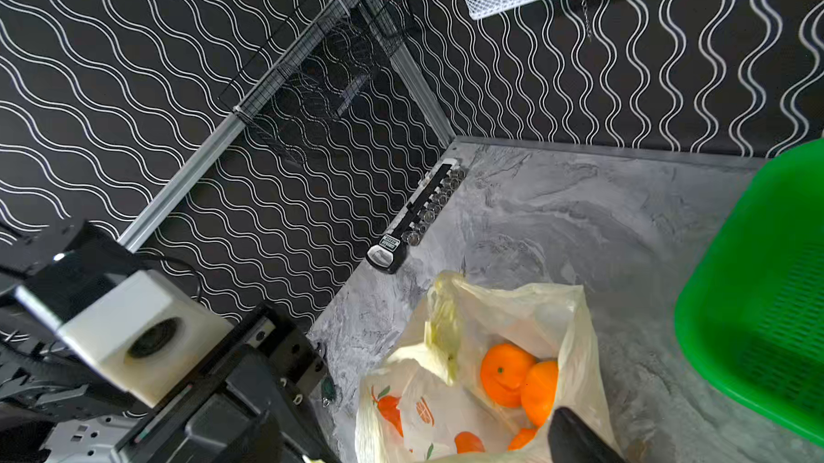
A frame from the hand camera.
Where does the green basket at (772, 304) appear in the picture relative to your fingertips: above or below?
The green basket at (772, 304) appears above the fingertips in the picture.
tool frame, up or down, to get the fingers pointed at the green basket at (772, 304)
Shift down.
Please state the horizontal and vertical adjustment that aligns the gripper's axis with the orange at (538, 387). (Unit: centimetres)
Move the gripper 13.4 centimetres right and 19.2 centimetres down.
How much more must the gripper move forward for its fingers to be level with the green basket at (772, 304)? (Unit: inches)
Roughly 8.2 inches.
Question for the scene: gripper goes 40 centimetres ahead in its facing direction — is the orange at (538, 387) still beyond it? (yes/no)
no
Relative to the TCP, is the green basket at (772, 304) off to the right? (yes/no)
yes
